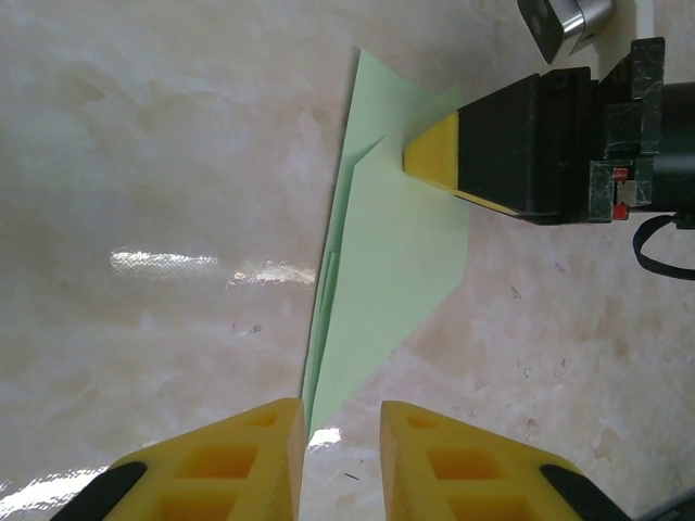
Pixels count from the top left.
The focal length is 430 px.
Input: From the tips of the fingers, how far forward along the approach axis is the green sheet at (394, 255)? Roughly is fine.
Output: Looks like 13 cm.
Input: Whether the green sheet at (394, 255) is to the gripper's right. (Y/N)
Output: Y
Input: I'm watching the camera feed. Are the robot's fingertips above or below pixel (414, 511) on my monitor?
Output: In the picture, the robot's fingertips are above pixel (414, 511).
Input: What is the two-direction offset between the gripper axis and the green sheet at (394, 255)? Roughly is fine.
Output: Move the gripper 3 cm to the right and 2 cm down.
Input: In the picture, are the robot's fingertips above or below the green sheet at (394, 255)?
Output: The robot's fingertips appear below the green sheet at (394, 255) in the picture.
